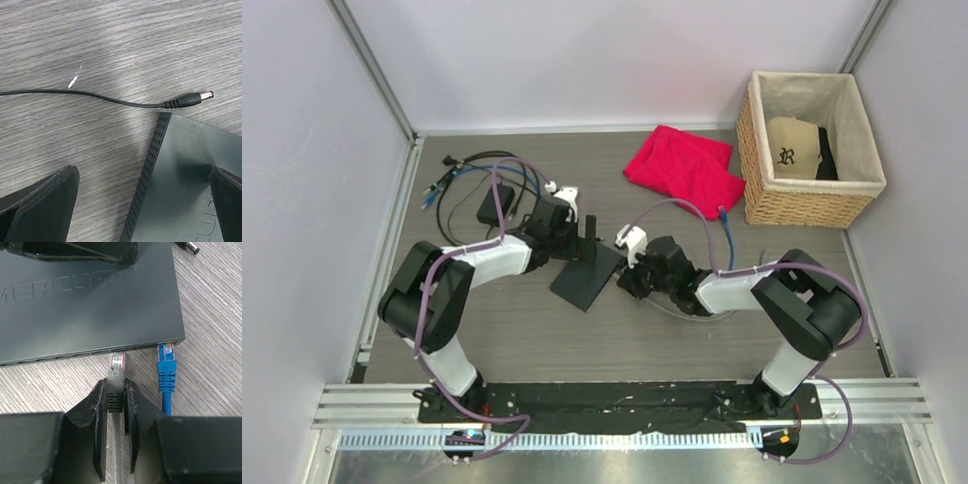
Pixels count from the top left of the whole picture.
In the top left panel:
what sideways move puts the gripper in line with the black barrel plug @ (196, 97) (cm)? 3.6 centimetres to the right
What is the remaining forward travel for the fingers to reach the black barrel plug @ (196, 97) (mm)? 45 millimetres
